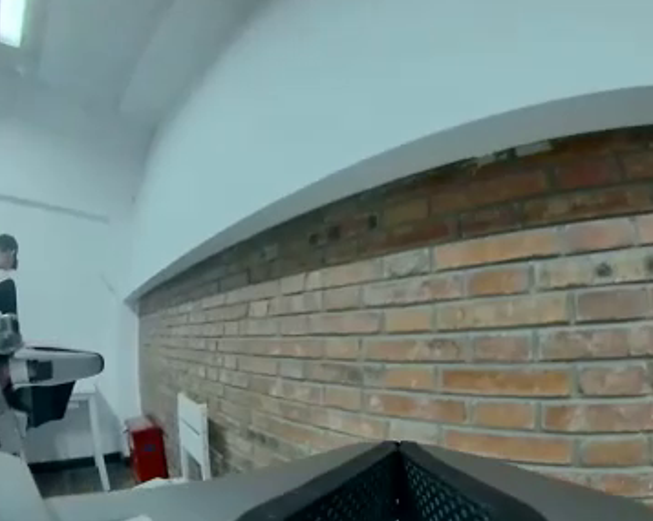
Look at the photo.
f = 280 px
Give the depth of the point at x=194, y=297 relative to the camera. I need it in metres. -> approximately 1.332 m
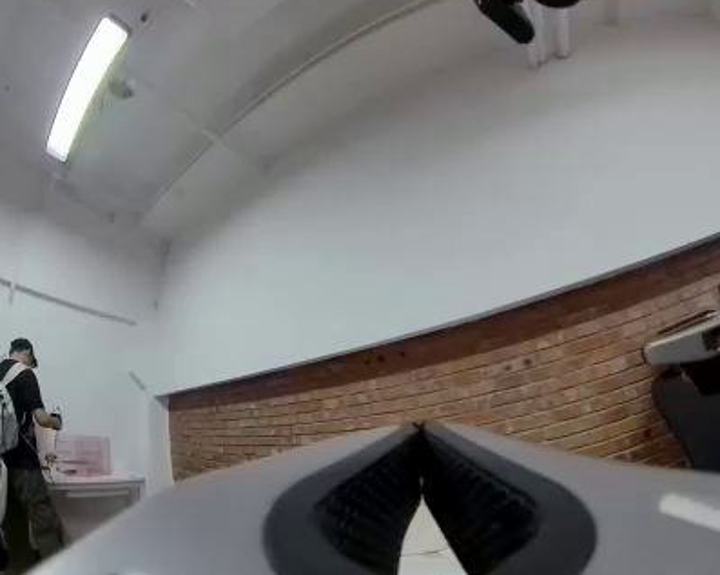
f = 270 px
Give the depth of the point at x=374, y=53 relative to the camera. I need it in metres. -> approximately 1.434 m
